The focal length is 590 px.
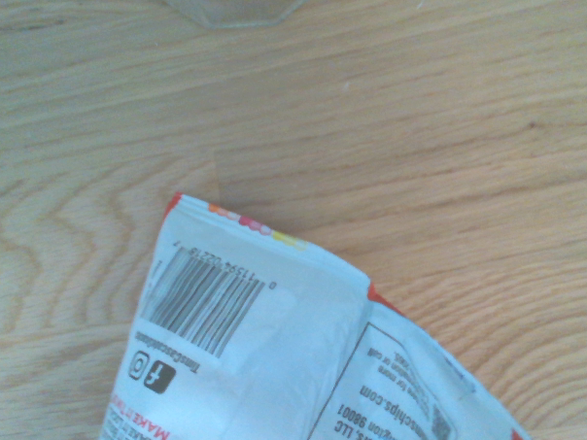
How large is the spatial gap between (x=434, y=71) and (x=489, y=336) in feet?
0.282

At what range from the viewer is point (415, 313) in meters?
0.186

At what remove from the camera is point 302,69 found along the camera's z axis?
0.194 m

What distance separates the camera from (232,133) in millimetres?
195

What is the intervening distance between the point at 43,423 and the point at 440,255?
14.0 cm

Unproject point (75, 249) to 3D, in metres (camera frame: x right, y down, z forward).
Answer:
(-0.072, 0.010, 0.198)

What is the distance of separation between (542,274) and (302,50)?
105mm

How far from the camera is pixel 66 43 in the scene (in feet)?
0.664

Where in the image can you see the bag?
(280, 379)

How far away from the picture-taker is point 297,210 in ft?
0.630

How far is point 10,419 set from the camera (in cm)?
19.7

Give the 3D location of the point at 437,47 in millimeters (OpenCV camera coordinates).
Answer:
(47, -56, 190)

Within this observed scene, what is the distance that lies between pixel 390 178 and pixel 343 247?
0.027 m

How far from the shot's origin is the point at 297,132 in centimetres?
19.3

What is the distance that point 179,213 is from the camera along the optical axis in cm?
18.0
